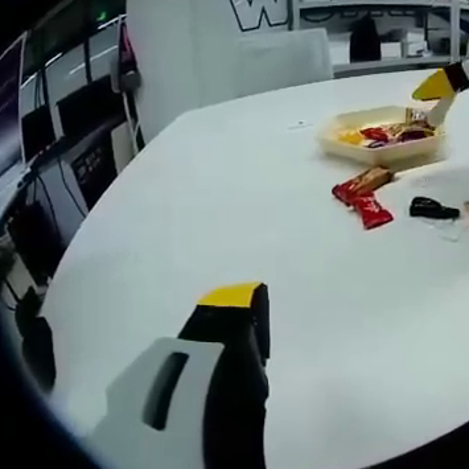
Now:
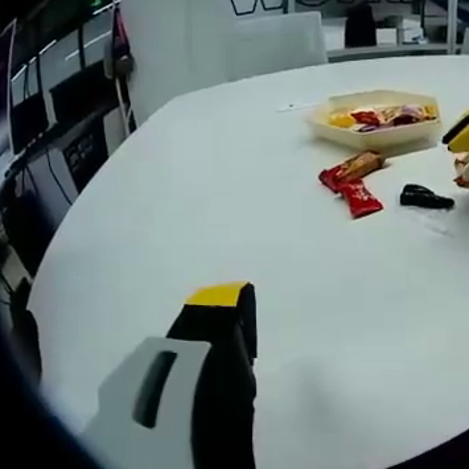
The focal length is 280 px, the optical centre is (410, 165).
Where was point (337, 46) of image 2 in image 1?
[342, 61]
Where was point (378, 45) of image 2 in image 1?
[383, 59]
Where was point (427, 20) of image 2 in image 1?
[430, 33]
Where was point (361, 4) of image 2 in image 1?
[364, 18]
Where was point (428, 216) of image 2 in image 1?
[436, 226]
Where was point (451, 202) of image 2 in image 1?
[456, 212]
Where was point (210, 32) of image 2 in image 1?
[216, 48]
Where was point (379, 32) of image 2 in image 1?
[384, 46]
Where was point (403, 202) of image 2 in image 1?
[412, 214]
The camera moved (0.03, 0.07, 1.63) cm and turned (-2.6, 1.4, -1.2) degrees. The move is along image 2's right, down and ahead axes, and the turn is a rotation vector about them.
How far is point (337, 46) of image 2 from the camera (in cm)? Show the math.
Same point in image 1: (342, 61)
Lens distortion: too large to triangulate
Depth: about 223.3 cm
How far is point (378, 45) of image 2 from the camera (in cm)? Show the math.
Same point in image 1: (383, 59)
Lens distortion: too large to triangulate
Depth: about 234.3 cm
